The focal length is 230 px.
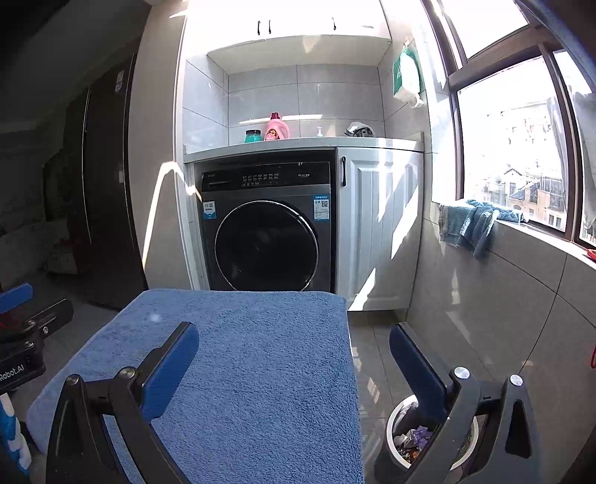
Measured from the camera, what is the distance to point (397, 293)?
3.532 feet

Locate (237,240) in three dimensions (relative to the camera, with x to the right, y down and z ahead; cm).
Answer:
(-25.6, -8.5, 101.1)

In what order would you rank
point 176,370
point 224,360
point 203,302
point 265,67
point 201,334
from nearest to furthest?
1. point 176,370
2. point 224,360
3. point 201,334
4. point 203,302
5. point 265,67

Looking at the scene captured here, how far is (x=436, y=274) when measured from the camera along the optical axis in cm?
81.1

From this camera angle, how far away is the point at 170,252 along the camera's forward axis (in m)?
1.013

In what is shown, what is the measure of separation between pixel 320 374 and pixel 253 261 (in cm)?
76.0

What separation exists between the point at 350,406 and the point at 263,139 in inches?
60.99

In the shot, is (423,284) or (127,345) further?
(423,284)

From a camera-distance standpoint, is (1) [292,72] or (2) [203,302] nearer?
(2) [203,302]

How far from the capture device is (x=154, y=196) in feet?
3.031

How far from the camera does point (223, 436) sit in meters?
0.223

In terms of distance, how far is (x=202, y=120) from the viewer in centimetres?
104.9

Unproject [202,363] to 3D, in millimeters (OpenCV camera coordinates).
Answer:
(-165, 187, 358)

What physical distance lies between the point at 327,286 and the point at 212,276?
57.7cm

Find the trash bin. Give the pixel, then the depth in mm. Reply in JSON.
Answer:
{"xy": [400, 428], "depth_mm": 445}

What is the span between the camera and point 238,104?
137.2 cm

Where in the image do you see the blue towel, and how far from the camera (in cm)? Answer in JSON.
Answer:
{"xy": [261, 372], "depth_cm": 34.2}

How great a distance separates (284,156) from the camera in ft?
3.032

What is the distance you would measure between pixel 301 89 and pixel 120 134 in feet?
4.009
